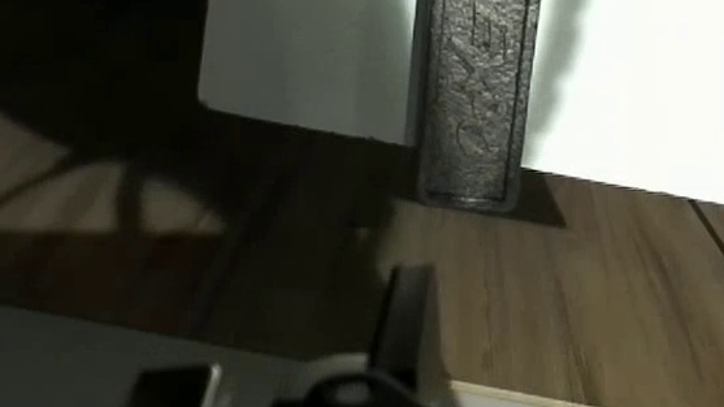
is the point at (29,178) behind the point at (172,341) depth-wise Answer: Yep
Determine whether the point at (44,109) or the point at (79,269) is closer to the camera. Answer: The point at (79,269)
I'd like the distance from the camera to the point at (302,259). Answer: Around 27.1 in
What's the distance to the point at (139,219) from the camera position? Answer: Around 27.9 in
